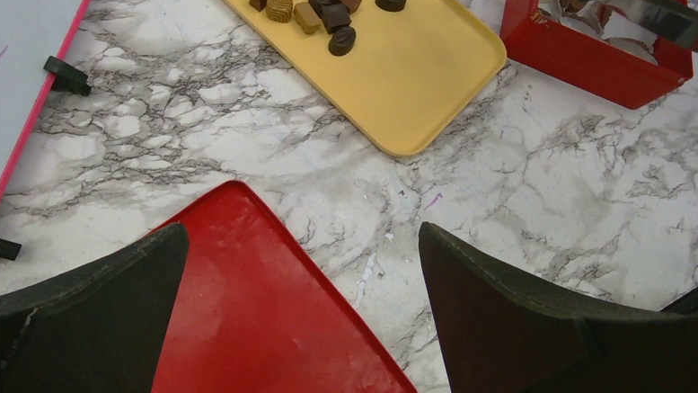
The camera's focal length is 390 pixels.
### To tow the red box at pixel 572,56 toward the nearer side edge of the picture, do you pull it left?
no

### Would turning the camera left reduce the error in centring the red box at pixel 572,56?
no

